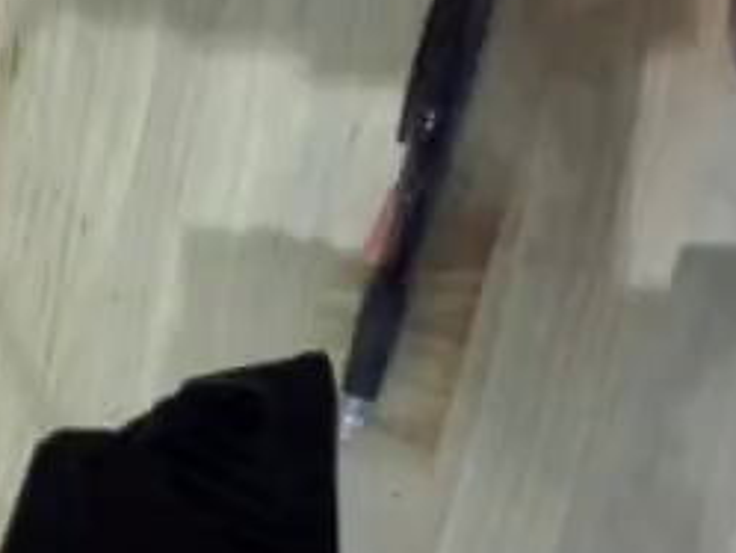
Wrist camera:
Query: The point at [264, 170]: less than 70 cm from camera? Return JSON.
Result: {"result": true}
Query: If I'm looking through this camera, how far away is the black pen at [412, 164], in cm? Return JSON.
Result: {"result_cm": 30.2}
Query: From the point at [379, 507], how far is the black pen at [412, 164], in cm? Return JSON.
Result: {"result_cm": 10.3}
